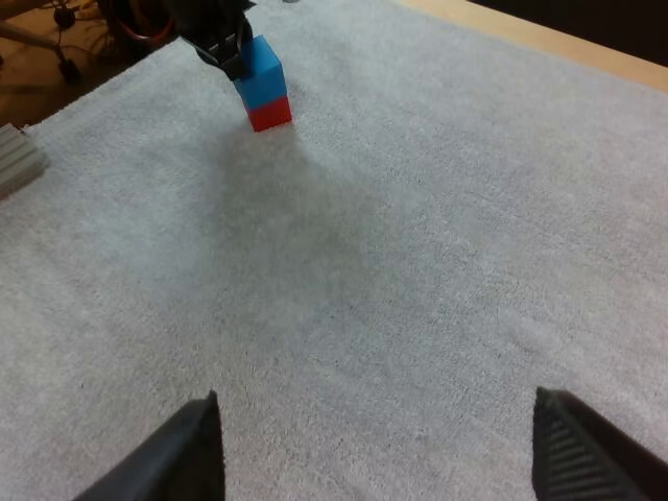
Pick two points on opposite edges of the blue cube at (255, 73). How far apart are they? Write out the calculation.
Physical size ≈ 4.4 cm
Endpoints: (235, 84), (279, 62)
Size in the image = √((279 − 235)² + (84 − 62)²) = 49 px
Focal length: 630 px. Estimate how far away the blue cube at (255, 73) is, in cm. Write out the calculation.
Distance from the camera = focal length × physical size / size in the image = 630 × 4.4 / 49 = 56.6 cm
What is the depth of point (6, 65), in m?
2.160
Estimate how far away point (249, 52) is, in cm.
56.7
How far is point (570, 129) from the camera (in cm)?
55.9
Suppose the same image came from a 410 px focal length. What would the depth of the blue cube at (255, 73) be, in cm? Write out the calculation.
Distance from the camera = focal length × physical size / size in the image = 410 × 4.4 / 49 = 36.8 cm
